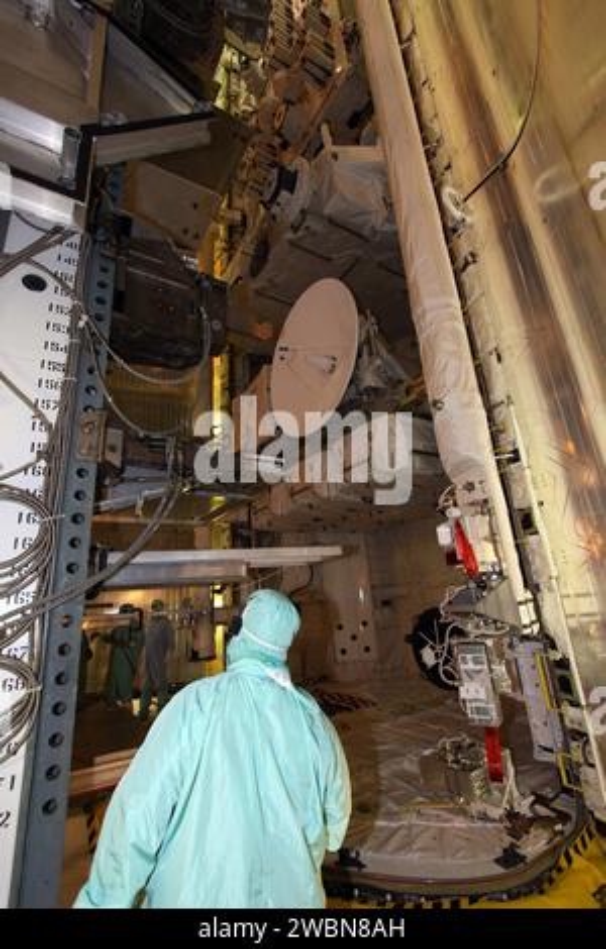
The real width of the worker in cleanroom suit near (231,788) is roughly 2.1 ft.
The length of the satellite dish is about 3.4 ft.
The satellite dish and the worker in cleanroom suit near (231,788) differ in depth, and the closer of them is the worker in cleanroom suit.
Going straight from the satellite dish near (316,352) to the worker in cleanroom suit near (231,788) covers 8.5 ft.
